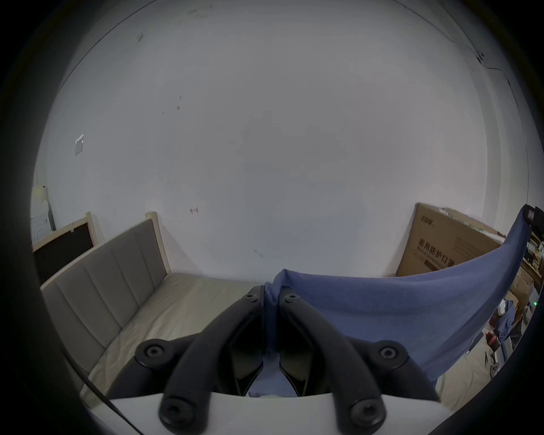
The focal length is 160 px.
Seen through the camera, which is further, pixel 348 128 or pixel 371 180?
pixel 371 180

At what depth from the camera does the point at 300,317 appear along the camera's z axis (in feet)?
0.226

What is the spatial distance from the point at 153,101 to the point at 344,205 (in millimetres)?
1155

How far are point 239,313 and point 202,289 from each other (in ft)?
2.844

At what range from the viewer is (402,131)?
0.573m

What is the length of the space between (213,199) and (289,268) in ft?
1.690

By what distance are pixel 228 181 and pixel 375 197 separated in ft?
2.326

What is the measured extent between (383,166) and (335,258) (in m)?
0.526

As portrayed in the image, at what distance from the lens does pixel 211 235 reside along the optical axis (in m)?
0.769

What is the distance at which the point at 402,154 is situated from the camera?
61.1 centimetres

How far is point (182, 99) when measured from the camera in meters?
0.570

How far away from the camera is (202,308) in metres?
0.638

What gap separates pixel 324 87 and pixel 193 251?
1056mm

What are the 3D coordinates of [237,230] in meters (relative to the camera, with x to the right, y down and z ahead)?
(-0.167, 0.060, 0.755)

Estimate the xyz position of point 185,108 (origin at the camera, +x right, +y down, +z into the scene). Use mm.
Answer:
(-421, -535, 585)

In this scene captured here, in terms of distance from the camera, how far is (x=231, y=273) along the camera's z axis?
2.721 feet

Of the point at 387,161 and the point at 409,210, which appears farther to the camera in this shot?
the point at 409,210

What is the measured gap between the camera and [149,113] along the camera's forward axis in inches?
22.73

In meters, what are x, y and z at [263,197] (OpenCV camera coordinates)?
(-0.040, -0.091, 0.706)

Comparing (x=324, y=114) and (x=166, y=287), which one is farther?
(x=166, y=287)

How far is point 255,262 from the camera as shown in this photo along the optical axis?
802 mm
